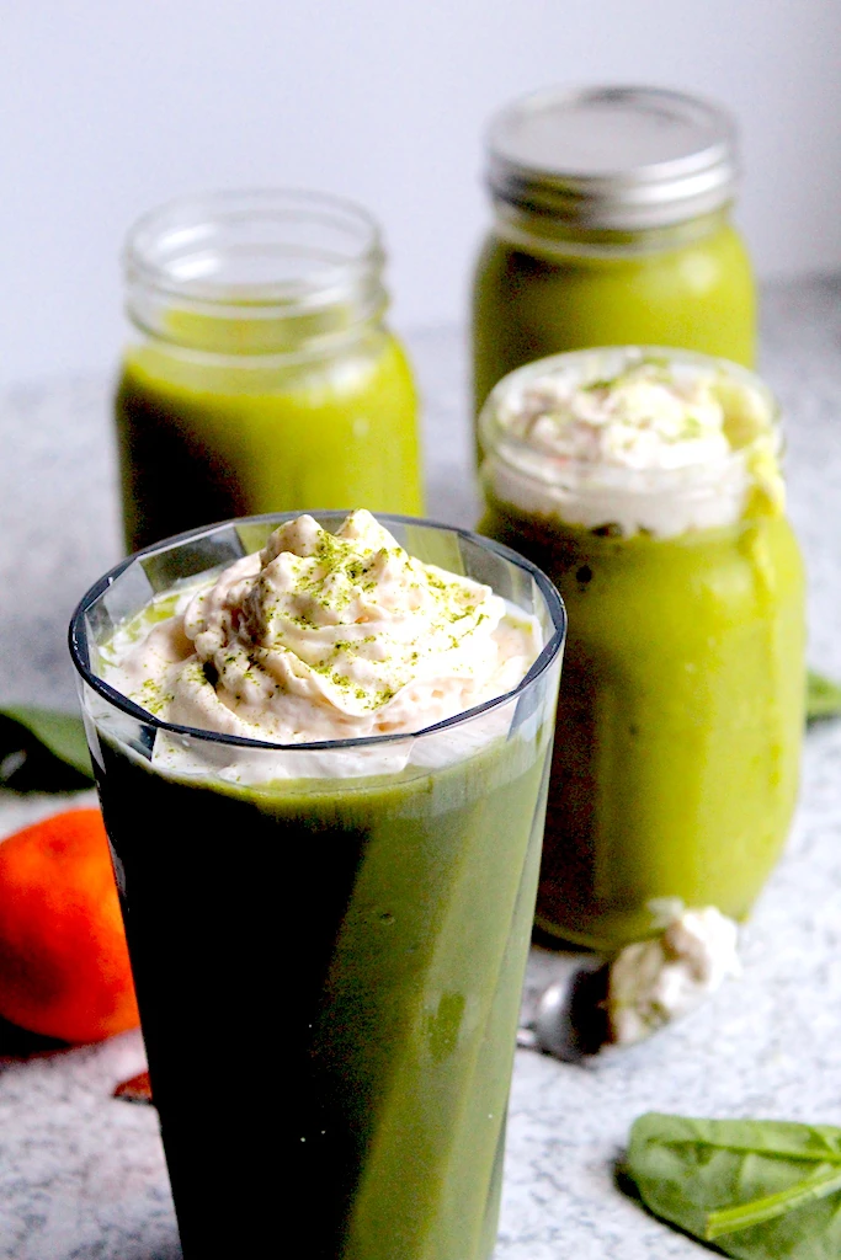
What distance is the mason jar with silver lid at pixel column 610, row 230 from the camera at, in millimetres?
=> 691 millimetres.
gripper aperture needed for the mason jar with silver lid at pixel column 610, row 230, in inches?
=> Something like 4 inches.
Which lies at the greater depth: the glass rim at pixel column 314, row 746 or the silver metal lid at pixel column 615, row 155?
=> It would be the silver metal lid.
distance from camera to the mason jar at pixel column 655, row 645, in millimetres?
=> 577 millimetres or so.
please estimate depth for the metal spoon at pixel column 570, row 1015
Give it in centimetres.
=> 59 centimetres from the camera.
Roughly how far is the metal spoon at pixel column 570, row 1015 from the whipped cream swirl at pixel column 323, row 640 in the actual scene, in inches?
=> I'd say 6 inches.
